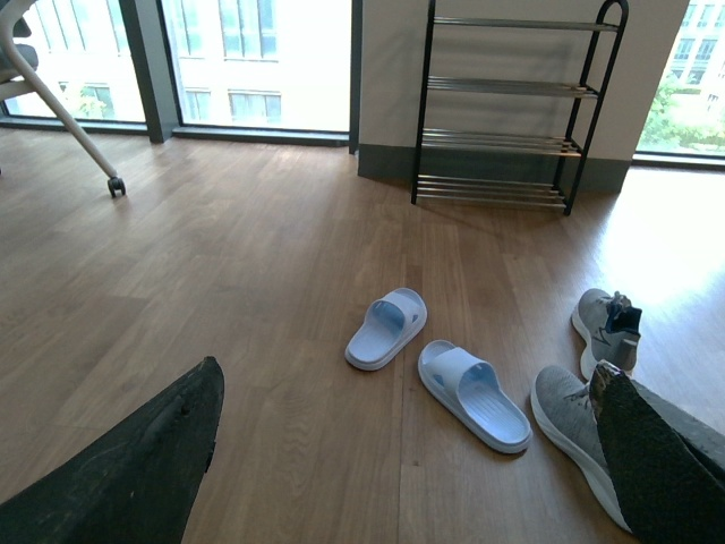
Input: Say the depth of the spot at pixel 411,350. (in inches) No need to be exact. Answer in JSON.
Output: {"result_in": 32}
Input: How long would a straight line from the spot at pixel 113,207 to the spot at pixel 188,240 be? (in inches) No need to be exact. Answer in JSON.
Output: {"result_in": 14}
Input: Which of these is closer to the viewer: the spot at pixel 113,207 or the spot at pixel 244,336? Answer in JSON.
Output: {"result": "spot at pixel 244,336"}
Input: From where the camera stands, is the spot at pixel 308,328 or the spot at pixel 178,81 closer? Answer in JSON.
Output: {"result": "spot at pixel 308,328"}
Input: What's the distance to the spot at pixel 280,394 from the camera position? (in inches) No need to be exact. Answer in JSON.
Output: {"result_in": 29}
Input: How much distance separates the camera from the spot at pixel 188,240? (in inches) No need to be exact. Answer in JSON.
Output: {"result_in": 47}
